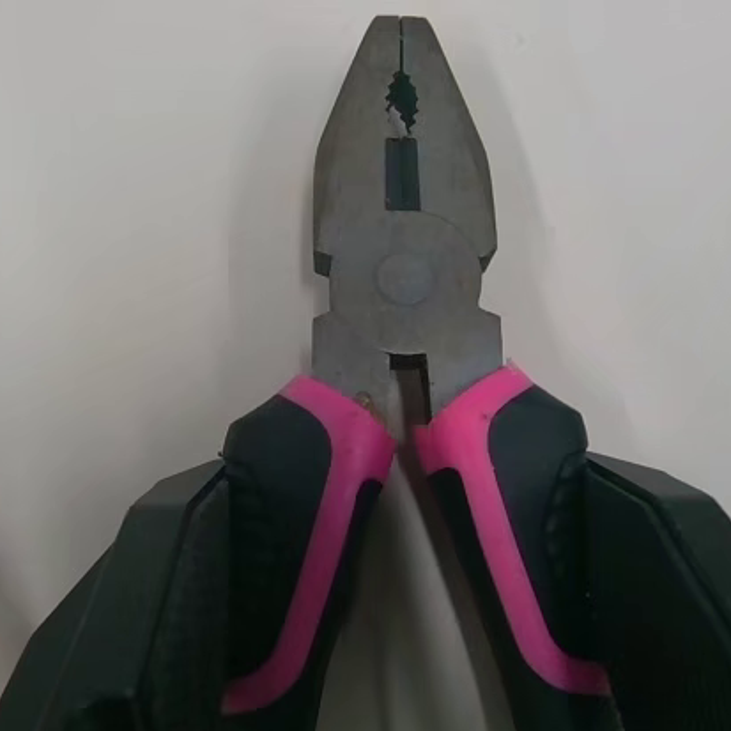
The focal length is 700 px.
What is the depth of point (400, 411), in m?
0.098
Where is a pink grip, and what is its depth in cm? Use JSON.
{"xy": [453, 443], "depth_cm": 9.2}
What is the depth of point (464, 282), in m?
0.104
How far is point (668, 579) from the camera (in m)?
0.069
